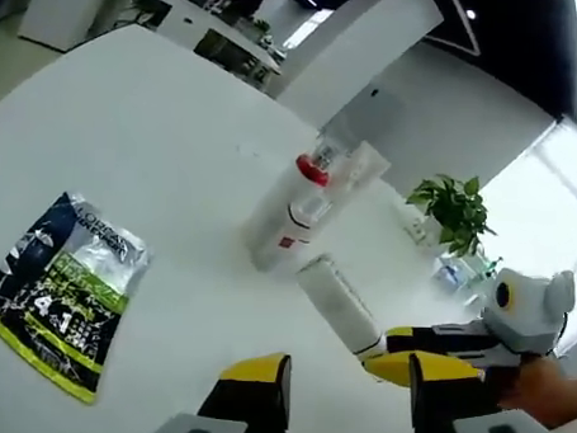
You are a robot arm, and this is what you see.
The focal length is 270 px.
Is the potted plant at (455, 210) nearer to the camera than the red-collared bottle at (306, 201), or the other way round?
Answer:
red-collared bottle
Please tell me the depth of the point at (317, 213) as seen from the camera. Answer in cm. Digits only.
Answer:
28.6
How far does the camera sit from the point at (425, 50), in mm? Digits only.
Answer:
2835
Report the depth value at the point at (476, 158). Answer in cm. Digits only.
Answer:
211.7
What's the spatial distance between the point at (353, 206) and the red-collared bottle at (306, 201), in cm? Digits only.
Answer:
49.1
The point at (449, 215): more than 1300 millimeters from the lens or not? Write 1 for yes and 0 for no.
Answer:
0
